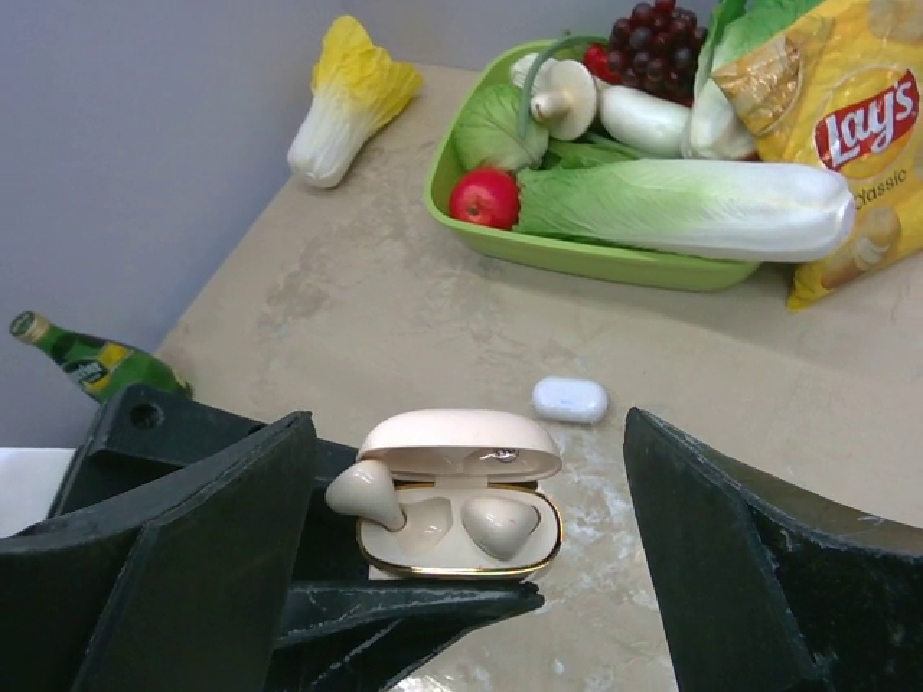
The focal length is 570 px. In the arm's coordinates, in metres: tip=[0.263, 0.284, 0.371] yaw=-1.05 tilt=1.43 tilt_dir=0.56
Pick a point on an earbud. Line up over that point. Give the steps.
Earbud: pixel (498, 525)
Where the gripper would land: (467, 422)
Offset right in the picture: about 0.006 m
Offset up in the picture: about -0.026 m
Picture right, in the arm's axes = (cos(yaw), sin(yaw)) = (cos(-1.05), sin(-1.05)) = (0.498, -0.867)
Picture up, in the arm's axes = (-sin(yaw), cos(yaw)) = (0.867, 0.498)
Move = offset right * picture right + offset up * picture up = 0.006 * (0.498, -0.867) + (-0.026) * (0.867, 0.498) = (-0.020, -0.018) m
Goal = tip + move = (0.263, 0.284) + (-0.020, -0.018) = (0.243, 0.266) m
Length of the move = sqrt((-0.020)^2 + (-0.018)^2) = 0.027 m
Lined up to begin with (within 0.02 m)? 0.027 >= 0.02, so no
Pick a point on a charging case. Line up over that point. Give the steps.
Charging case: pixel (447, 457)
Where the gripper would land: (467, 422)
Offset right in the picture: about -0.005 m
Offset up in the picture: about -0.010 m
Picture right, in the arm's axes = (cos(yaw), sin(yaw)) = (cos(-1.05), sin(-1.05)) = (0.498, -0.867)
Picture up, in the arm's axes = (-sin(yaw), cos(yaw)) = (0.867, 0.498)
Move = offset right * picture right + offset up * picture up = -0.005 * (0.498, -0.867) + (-0.010) * (0.867, 0.498) = (-0.011, -0.001) m
Goal = tip + move = (0.263, 0.284) + (-0.011, -0.001) = (0.252, 0.283) m
Length of the move = sqrt((-0.011)^2 + (-0.001)^2) = 0.011 m
Lined up to begin with (within 0.02 m)? 0.011 < 0.02, so yes
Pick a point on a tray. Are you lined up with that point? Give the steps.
Tray: pixel (623, 265)
Where the gripper would land: (467, 422)
Offset right in the picture: about 0.060 m
Offset up in the picture: about 0.276 m
Picture right, in the arm's axes = (cos(yaw), sin(yaw)) = (cos(-1.05), sin(-1.05)) = (0.498, -0.867)
Picture up, in the arm's axes = (-sin(yaw), cos(yaw)) = (0.867, 0.498)
Move = offset right * picture right + offset up * picture up = 0.060 * (0.498, -0.867) + 0.276 * (0.867, 0.498) = (0.269, 0.085) m
Goal = tip + move = (0.263, 0.284) + (0.269, 0.085) = (0.532, 0.369) m
Length of the move = sqrt(0.269^2 + 0.085^2) = 0.282 m
Lined up (within 0.02 m)? 0.282 >= 0.02, so no
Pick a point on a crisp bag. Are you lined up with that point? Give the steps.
Crisp bag: pixel (825, 94)
Where the gripper would land: (467, 422)
Offset right in the picture: about 0.222 m
Offset up in the picture: about 0.323 m
Picture right, in the arm's axes = (cos(yaw), sin(yaw)) = (cos(-1.05), sin(-1.05)) = (0.498, -0.867)
Picture up, in the arm's axes = (-sin(yaw), cos(yaw)) = (0.867, 0.498)
Move = offset right * picture right + offset up * picture up = 0.222 * (0.498, -0.867) + 0.323 * (0.867, 0.498) = (0.391, -0.032) m
Goal = tip + move = (0.263, 0.284) + (0.391, -0.032) = (0.654, 0.252) m
Length of the move = sqrt(0.391^2 + (-0.032)^2) = 0.392 m
Lined up (within 0.02 m)? 0.392 >= 0.02, so no
